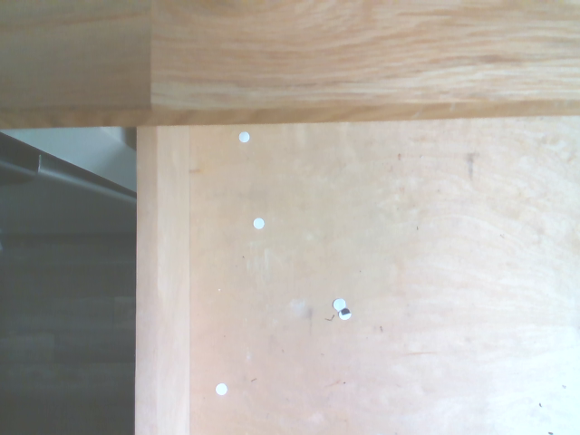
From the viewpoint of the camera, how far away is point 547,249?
38.7 cm

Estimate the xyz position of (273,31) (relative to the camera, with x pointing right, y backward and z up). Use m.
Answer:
(-0.007, -0.215, 0.071)

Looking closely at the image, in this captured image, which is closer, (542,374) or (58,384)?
(542,374)

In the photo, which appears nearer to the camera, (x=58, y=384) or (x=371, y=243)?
(x=371, y=243)

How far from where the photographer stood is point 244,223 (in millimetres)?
395

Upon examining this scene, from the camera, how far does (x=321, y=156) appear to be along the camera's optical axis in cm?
38.8

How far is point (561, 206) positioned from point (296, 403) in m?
0.231

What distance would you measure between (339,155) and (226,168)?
0.082 meters

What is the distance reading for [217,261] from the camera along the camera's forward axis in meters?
0.394

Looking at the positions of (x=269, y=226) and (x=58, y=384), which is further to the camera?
(x=58, y=384)

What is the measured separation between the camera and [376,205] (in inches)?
15.48

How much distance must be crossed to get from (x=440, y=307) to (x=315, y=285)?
90 mm

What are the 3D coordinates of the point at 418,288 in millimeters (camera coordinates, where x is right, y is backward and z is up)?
(90, -390, -54)

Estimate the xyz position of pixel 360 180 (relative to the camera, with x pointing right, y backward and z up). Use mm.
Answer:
(50, -394, 23)

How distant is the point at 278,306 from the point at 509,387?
17.1 centimetres

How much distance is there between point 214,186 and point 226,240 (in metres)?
0.040

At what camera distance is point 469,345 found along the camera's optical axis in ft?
1.278

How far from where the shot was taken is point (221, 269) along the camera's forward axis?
15.49 inches

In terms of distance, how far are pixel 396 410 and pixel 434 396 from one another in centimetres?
2.9

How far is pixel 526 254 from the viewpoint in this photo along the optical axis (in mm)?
387

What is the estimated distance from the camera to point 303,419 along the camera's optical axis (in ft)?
1.276
